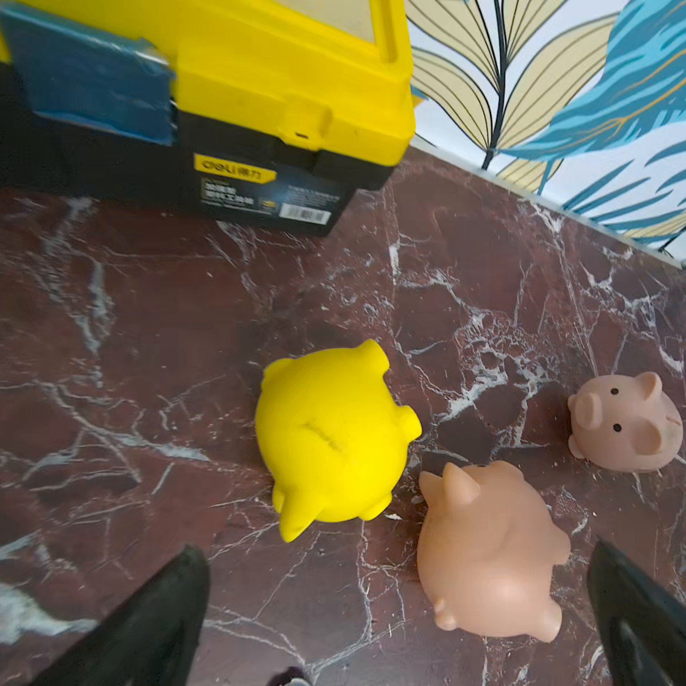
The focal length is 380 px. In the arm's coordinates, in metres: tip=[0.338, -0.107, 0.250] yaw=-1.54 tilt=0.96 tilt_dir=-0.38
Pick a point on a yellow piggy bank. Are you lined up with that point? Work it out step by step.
Yellow piggy bank: pixel (335, 432)
Going straight down, the gripper lands at: (239, 523)
Gap right in the picture ≈ 0.033 m
Gap up in the picture ≈ 0.051 m
Picture right, in the arm's axes = (cos(yaw), sin(yaw)) = (cos(-1.54), sin(-1.54)) = (0.031, -1.000)
Picture up, in the arm's axes = (-sin(yaw), cos(yaw)) = (1.000, 0.031)
Move = gap right × picture right + gap up × picture up = 0.033 × (0.031, -1.000) + 0.051 × (1.000, 0.031) = (0.052, -0.031) m
New position = tip + move = (0.338, -0.107) + (0.052, -0.031) = (0.390, -0.138) m
Length of the move = √(0.052² + (-0.031)²) = 0.061 m
Lined up (within 0.02 m)? 0.061 ≥ 0.02, so no
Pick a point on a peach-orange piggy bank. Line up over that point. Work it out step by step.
Peach-orange piggy bank: pixel (491, 546)
Going straight down, the gripper lands at: (239, 523)
Gap right in the picture ≈ 0.153 m
Gap up in the picture ≈ -0.014 m
Picture right, in the arm's axes = (cos(yaw), sin(yaw)) = (cos(-1.54), sin(-1.54)) = (0.031, -1.000)
Picture up, in the arm's axes = (-sin(yaw), cos(yaw)) = (1.000, 0.031)
Move = gap right × picture right + gap up × picture up = 0.153 × (0.031, -1.000) + (-0.014) × (1.000, 0.031) = (-0.009, -0.153) m
New position = tip + move = (0.338, -0.107) + (-0.009, -0.153) = (0.329, -0.260) m
Length of the move = √((-0.009)² + (-0.153)²) = 0.153 m
Already lined up (within 0.02 m)? 0.153 ≥ 0.02, so no
